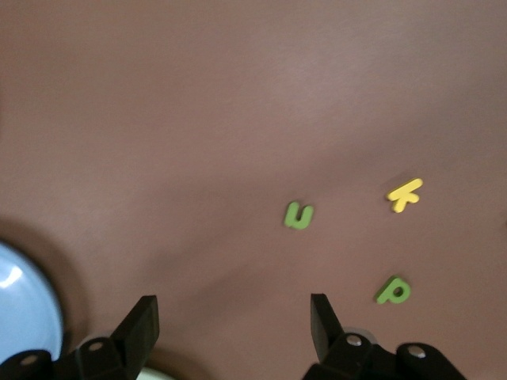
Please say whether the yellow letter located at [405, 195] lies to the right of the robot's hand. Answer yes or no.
yes

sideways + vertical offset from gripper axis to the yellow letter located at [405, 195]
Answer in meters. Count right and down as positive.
[0.156, -0.041]

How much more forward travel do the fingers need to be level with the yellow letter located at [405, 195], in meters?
0.133

